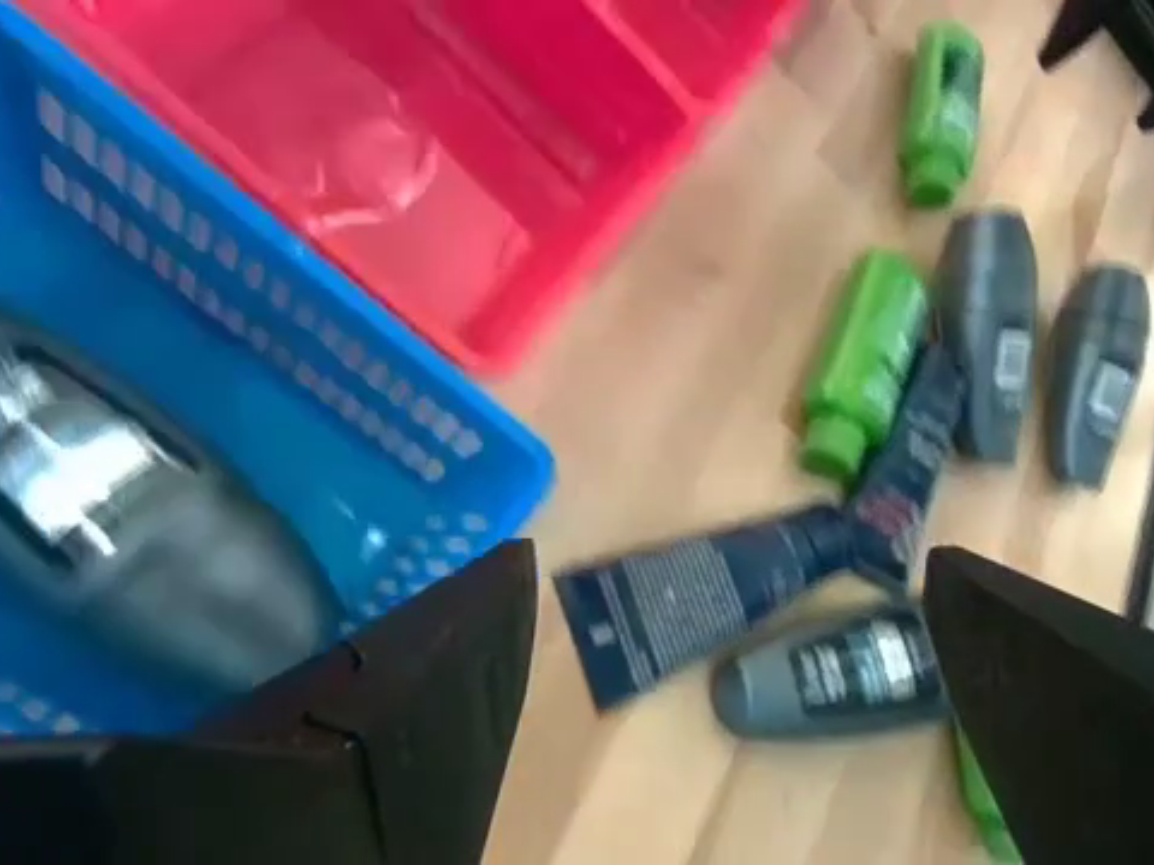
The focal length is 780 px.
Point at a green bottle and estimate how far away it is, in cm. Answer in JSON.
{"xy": [936, 152], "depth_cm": 36.3}
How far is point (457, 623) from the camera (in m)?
0.079
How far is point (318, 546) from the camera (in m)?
0.211
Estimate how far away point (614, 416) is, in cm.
26.9
